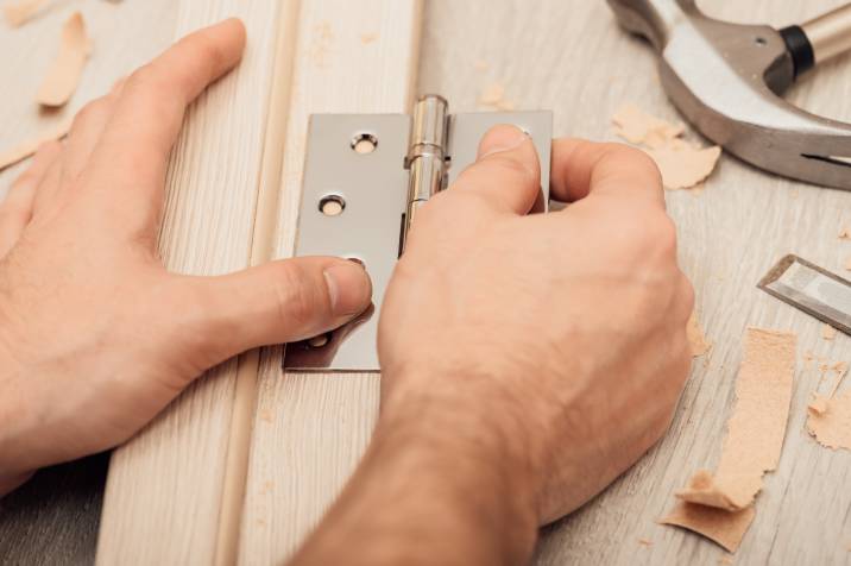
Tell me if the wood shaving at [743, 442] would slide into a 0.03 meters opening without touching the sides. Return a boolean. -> True
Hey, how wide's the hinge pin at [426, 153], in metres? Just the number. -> 0.013
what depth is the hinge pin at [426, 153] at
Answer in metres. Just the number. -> 0.428
